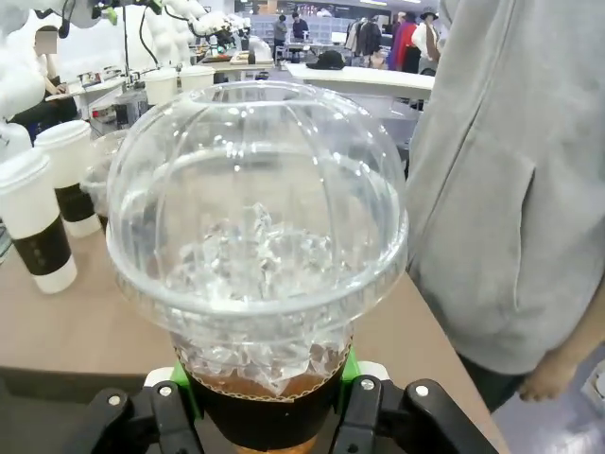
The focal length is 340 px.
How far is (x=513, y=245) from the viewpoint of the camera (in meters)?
0.312

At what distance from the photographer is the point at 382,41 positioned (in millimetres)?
6278

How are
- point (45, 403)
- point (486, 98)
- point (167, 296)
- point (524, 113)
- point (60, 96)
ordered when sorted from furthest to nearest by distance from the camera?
point (60, 96) > point (486, 98) > point (524, 113) > point (45, 403) > point (167, 296)

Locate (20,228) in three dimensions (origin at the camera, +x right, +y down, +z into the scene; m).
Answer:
(-0.312, -0.008, 0.287)

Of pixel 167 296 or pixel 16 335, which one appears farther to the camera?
pixel 16 335

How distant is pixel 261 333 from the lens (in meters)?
0.078

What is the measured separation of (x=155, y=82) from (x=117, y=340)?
0.634 metres

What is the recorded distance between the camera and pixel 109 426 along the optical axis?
74 mm

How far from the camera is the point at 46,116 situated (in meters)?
2.178

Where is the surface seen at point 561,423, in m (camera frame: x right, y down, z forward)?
(1.072, 0.777, 0.969)

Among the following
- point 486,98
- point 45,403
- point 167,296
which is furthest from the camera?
point 486,98

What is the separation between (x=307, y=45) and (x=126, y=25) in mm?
4547

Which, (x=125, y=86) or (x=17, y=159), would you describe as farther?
(x=125, y=86)

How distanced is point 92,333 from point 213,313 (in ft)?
1.064

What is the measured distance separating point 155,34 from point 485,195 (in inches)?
96.37

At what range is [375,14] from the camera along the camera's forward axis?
5.332 meters

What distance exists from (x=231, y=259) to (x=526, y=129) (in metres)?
0.328

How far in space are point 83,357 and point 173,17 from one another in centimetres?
252.4

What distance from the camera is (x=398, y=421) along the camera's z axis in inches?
3.56

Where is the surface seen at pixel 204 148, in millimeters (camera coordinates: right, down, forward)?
(-25, -23, 84)

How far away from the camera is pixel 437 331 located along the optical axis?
338 millimetres

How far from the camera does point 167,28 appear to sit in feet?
6.539
